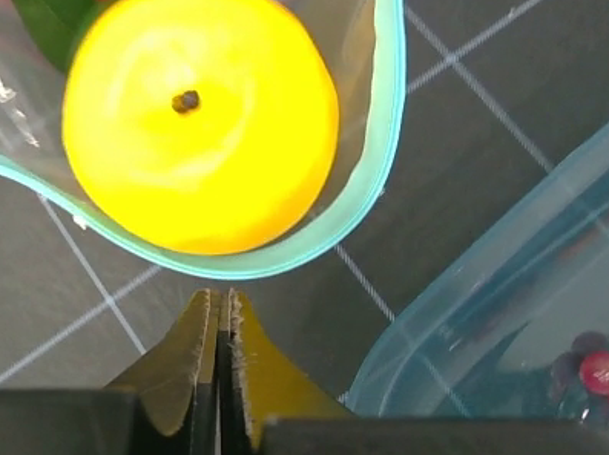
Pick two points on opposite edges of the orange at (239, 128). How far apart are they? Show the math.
Actual size ≈ 7.7 cm
Endpoints: (70, 72), (332, 159)
Apparent size = √((332 − 70)² + (159 − 72)²) = 276 px
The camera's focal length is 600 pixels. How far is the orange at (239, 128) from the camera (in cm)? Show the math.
Depth = focal length × actual size ÷ apparent size = 600 × 7.7 ÷ 276 = 16.7 cm
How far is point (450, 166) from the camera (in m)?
0.30
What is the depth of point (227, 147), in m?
0.15
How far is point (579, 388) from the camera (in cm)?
27.4
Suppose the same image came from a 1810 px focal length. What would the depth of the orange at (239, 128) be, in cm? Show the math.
Depth = focal length × actual size ÷ apparent size = 1810 × 7.7 ÷ 276 = 50.5 cm
